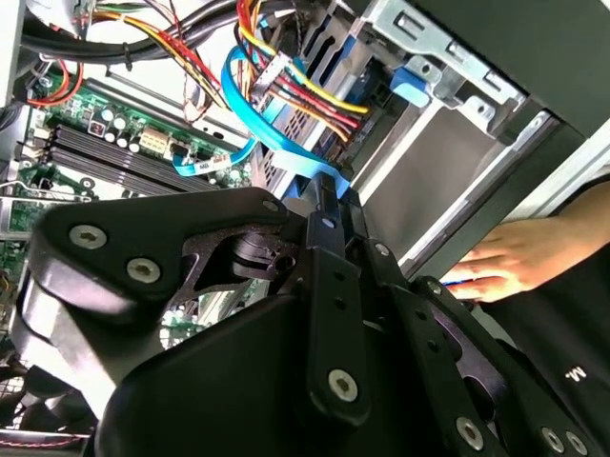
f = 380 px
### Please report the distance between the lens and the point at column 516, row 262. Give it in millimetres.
Roughly 422 millimetres

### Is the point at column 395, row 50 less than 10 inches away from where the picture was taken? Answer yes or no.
Yes

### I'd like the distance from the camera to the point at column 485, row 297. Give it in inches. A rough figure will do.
Roughly 17 inches

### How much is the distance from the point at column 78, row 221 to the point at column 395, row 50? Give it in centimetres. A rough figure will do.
Roughly 14 centimetres

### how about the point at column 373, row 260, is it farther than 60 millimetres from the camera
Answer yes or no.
Yes

